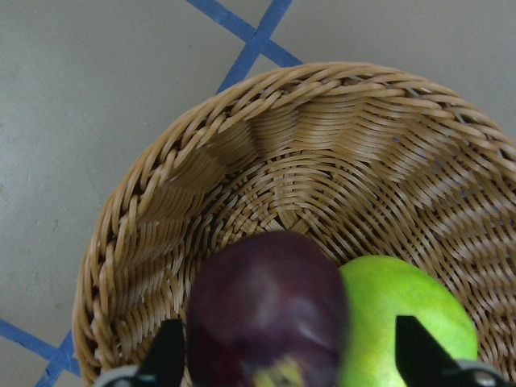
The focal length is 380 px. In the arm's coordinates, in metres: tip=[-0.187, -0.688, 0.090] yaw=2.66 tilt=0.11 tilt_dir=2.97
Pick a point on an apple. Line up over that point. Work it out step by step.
Apple: pixel (388, 288)
Going straight down, the gripper lands at: (287, 328)
Offset right in the picture ≈ 0.056 m
Offset up in the picture ≈ 0.007 m
Picture right, in the arm's axes = (cos(yaw), sin(yaw)) = (cos(2.66), sin(2.66)) = (-0.886, 0.463)
Picture up, in the arm's axes = (-sin(yaw), cos(yaw)) = (-0.463, -0.886)
Move = offset right × picture right + offset up × picture up = 0.056 × (-0.886, 0.463) + 0.007 × (-0.463, -0.886) = (-0.053, 0.020) m
New position = tip + move = (-0.187, -0.688) + (-0.053, 0.020) = (-0.240, -0.668) m
Distance to move = √((-0.053)² + 0.020²) = 0.057 m
Lined up already (within 0.02 m)? 0.057 ≥ 0.02, so no
